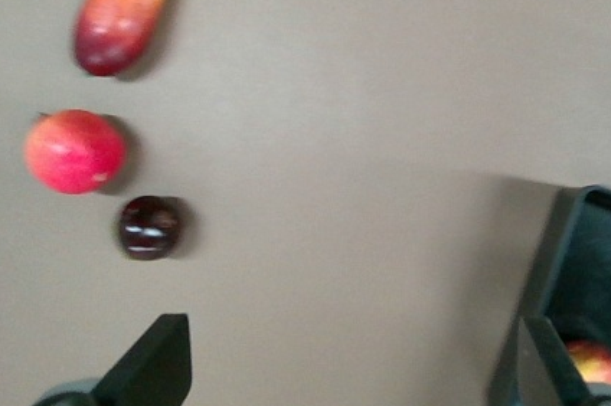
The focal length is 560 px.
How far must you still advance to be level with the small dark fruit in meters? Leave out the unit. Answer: 0.335
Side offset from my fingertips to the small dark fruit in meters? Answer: left by 0.206
